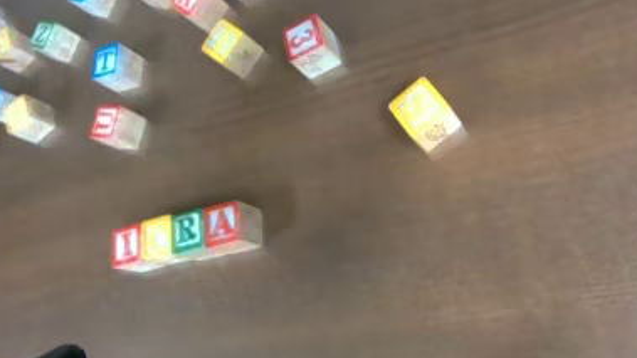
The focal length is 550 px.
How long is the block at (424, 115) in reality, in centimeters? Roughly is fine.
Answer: Best guess, 4 cm.
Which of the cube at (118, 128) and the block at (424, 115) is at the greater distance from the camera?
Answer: The more distant is the cube.
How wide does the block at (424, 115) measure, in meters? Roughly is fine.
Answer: I'd say 0.03 m.
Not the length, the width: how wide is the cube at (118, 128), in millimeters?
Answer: 43 mm wide.
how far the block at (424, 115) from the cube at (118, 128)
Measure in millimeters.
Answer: About 274 mm apart.
